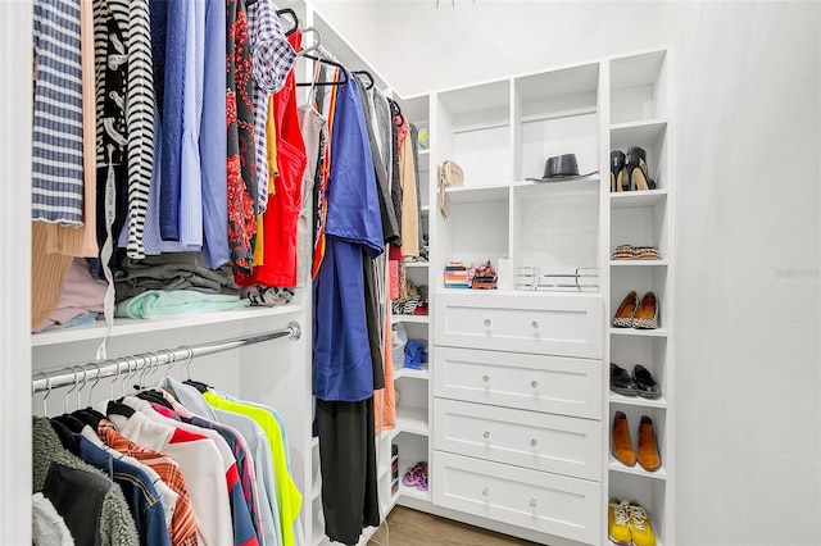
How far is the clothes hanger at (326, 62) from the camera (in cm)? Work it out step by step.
Opposite edges: (296, 83), (346, 82)
Actual size: about 15.7 cm
Size in the image = sqrt((346 - 296)^2 + (83 - 82)^2) = 50 px
Focal length: about 380 px
Distance = focal length * actual size / size in the image = 380 * 15.7 / 50 = 119.3 cm
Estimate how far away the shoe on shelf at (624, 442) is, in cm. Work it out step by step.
Opposite edges: (616, 411), (630, 467)
Actual size: about 26.5 cm
Size in the image = sqrt((630 - 616)^2 + (467 - 411)^2) = 58 px
Distance = focal length * actual size / size in the image = 380 * 26.5 / 58 = 173.6 cm
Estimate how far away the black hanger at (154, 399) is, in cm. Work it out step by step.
Opposite edges: (136, 395), (173, 407)
Actual size: about 8.2 cm
Size in the image = sqrt((173 - 136)^2 + (407 - 395)^2) = 39 px
Distance = focal length * actual size / size in the image = 380 * 8.2 / 39 = 79.9 cm
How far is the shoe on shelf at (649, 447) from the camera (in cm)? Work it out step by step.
Opposite edges: (642, 415), (653, 472)
Actual size: about 26.1 cm
Size in the image = sqrt((653 - 642)^2 + (472 - 415)^2) = 58 px
Distance = focal length * actual size / size in the image = 380 * 26.1 / 58 = 171.0 cm
